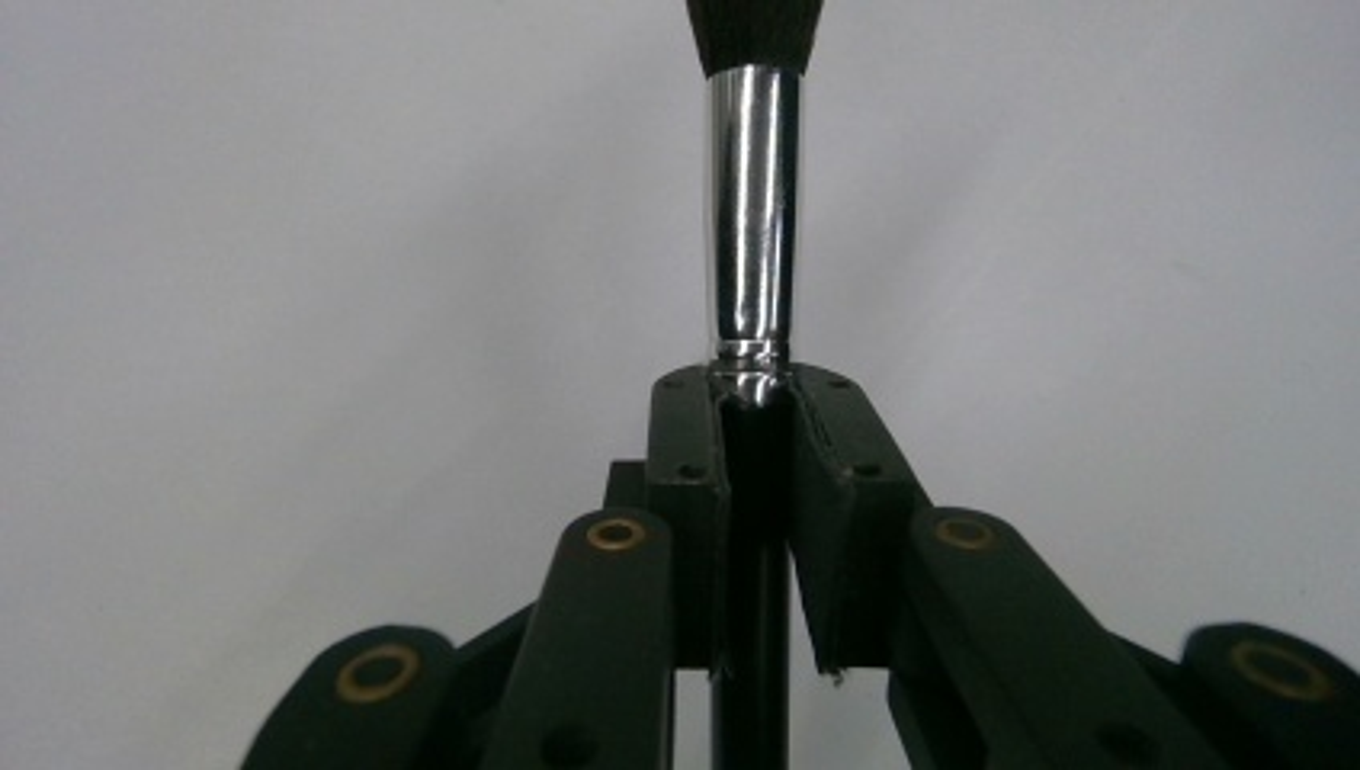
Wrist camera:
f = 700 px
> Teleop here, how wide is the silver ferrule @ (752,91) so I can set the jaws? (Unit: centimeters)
1.0 centimeters
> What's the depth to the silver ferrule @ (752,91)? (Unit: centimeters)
8.0 centimeters
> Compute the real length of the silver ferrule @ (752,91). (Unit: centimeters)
3.5 centimeters
